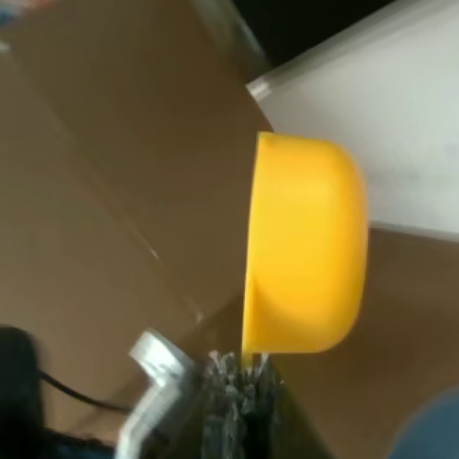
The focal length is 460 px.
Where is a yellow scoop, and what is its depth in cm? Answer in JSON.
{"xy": [307, 251], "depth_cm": 9.4}
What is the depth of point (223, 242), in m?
1.080
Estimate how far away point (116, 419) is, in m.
0.886
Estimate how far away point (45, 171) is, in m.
0.930
